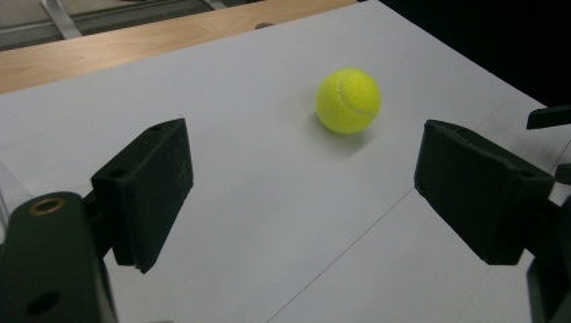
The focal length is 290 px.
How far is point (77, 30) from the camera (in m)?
1.348
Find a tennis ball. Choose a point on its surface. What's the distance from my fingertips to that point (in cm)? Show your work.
Where the fingertips would meet: pixel (298, 148), depth: about 10.8 cm
Tennis ball: pixel (348, 98), depth: about 27.6 cm
Ahead = object depth - fingertip depth = 27.6 - 10.8 = 16.8 cm
Right of the fingertips: about 5.4 cm
Down from the fingertips: about -5.5 cm
Total distance = sqrt(ahead^2 + right^2 + down^2) = sqrt(16.8^2 + 5.4^2 + (-5.5)^2) = 18.5 cm
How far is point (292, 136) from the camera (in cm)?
30.5
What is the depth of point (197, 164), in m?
0.261
